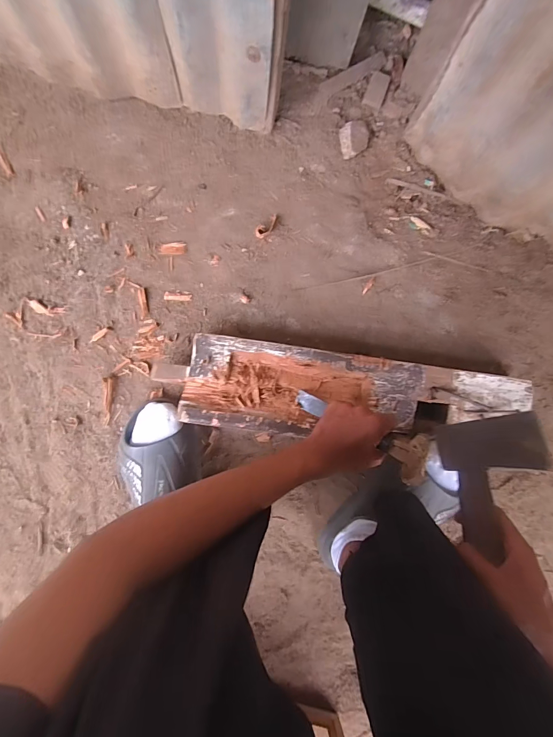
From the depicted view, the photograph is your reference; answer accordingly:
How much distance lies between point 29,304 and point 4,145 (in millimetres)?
244

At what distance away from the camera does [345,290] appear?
0.585 metres

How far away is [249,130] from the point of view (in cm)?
57.4

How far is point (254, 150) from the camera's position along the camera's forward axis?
1.895 feet

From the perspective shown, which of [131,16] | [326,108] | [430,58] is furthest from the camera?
[326,108]

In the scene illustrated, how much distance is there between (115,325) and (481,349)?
24.47 inches

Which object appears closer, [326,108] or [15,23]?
[15,23]

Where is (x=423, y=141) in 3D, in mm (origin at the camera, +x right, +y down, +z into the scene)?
(240, -370, 572)

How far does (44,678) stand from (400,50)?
0.857 m

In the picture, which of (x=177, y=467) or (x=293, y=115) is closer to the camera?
(x=177, y=467)

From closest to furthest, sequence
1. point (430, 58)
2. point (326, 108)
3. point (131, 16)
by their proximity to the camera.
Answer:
point (131, 16)
point (430, 58)
point (326, 108)

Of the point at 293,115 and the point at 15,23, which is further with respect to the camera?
the point at 293,115

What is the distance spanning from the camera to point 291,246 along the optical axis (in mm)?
583

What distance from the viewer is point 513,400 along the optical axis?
0.555m

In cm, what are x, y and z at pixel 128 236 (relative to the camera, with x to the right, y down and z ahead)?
(-23.8, -21.1, 56.3)

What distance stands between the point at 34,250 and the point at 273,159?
40.9cm

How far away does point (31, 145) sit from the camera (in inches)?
21.30

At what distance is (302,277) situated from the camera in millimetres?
583

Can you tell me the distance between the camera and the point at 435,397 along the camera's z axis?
0.545 metres

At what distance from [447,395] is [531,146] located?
1.155 ft

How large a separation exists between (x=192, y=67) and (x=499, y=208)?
0.513 m

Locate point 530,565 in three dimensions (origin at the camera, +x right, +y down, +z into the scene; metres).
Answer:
(0.246, 0.191, 0.340)

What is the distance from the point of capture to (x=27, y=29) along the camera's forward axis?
44.3cm
